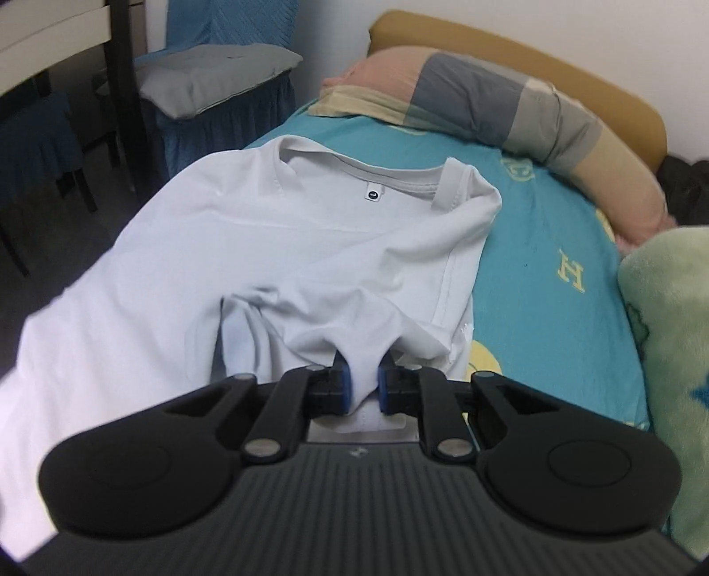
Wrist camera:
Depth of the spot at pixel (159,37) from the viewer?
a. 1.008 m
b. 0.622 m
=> a.
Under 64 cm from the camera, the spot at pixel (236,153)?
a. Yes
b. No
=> a.
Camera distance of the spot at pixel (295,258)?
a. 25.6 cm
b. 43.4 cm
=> a.
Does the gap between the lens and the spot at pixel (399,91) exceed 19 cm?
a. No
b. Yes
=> b.
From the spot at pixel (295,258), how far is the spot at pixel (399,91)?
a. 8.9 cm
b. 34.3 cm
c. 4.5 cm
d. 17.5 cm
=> b.
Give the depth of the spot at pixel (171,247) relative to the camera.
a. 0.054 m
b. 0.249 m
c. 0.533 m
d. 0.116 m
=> b.
